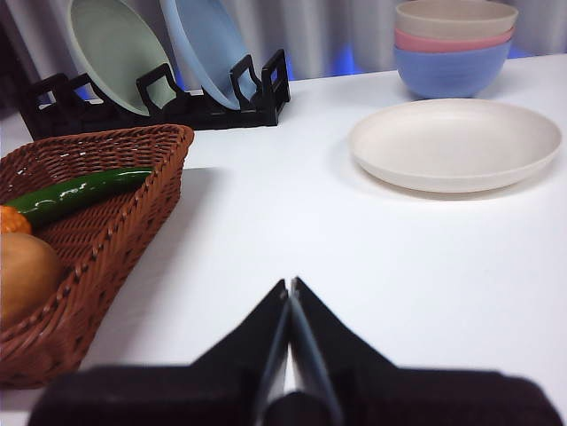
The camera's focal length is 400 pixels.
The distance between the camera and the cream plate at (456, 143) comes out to 43.7 cm.
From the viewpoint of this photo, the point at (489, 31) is 46.8 cm away.
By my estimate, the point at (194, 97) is 66.2 cm from the camera.
